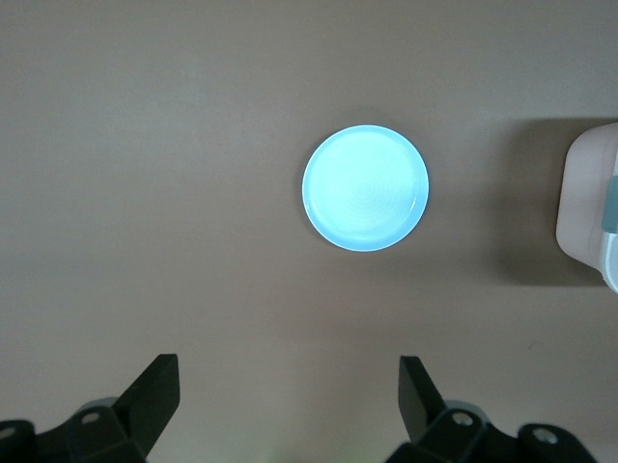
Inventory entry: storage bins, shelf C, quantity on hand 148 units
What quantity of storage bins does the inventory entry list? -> The entry lists 148 units.
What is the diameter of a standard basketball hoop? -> 18 inches, or about 46 cm.
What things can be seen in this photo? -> A light blue round dish, part of a white container, and two black gripper fingers.
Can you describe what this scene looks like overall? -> A round, light blue dish sits on a plain greyish surface, with part of a white container with blue trim showing at the right edge. Two black gripper fingers reach in from the bottom corners. The container casts a dark shadow to its left.
Length of the straight line joining the point at 194,361 and the light blue plate @ 366,188, in millimeters? -> 408 mm
